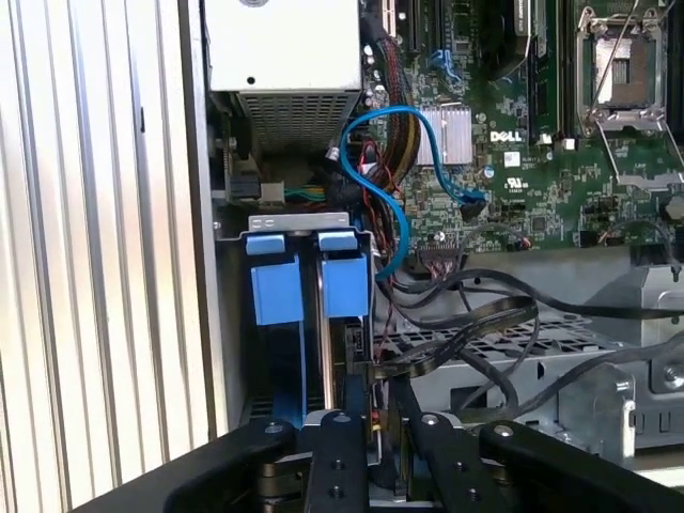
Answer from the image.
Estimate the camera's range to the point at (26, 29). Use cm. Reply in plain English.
The camera is separated from the point at (26, 29) by 30 cm.
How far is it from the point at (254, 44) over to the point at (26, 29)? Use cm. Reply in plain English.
The vector from the point at (254, 44) to the point at (26, 29) has a length of 25 cm.
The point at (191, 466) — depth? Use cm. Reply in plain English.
Looking through the camera, the point at (191, 466) is about 9 cm away.
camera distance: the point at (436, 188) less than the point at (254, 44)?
no
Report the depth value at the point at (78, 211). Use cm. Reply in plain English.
The camera is separated from the point at (78, 211) by 31 cm.
